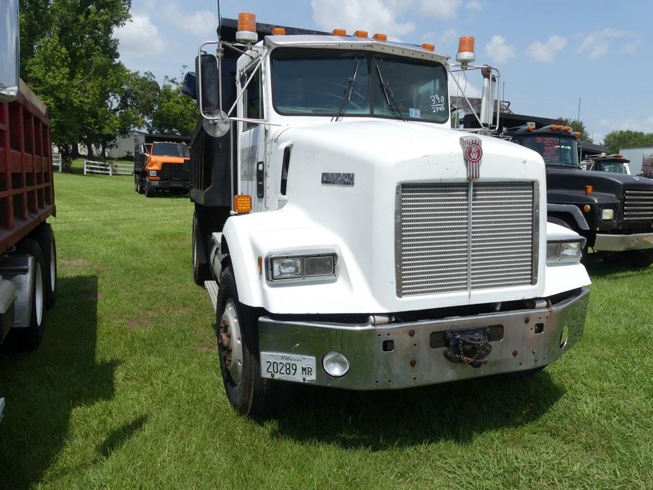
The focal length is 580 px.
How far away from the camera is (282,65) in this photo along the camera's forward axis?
15.7 feet

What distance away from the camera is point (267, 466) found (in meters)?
3.28

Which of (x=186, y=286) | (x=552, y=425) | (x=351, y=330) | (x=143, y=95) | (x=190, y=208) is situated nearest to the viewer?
(x=351, y=330)

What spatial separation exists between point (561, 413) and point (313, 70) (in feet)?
10.6

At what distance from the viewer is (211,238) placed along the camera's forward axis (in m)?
7.11

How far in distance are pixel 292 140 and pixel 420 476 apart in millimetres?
2442

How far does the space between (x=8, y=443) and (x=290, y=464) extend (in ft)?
5.61

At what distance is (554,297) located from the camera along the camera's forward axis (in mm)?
3957

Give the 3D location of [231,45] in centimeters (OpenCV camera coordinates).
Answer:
(-78, -164, 475)

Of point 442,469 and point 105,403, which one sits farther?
point 105,403

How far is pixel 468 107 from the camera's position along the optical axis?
5540mm

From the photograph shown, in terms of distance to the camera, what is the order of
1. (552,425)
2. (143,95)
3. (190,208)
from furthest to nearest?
(143,95) → (190,208) → (552,425)

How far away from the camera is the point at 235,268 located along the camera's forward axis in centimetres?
358

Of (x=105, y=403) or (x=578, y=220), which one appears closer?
(x=105, y=403)

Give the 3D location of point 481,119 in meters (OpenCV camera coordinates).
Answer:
(1.48, -1.20, 5.53)

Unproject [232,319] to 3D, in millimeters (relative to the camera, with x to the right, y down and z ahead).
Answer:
(-641, 507, 3935)

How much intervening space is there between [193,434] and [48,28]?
4661cm

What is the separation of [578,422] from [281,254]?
7.52 feet

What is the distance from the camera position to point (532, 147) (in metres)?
10.2

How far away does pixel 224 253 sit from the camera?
4.28 meters

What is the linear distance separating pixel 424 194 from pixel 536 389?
200 cm

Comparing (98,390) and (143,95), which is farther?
(143,95)

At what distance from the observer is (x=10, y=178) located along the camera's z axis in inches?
179
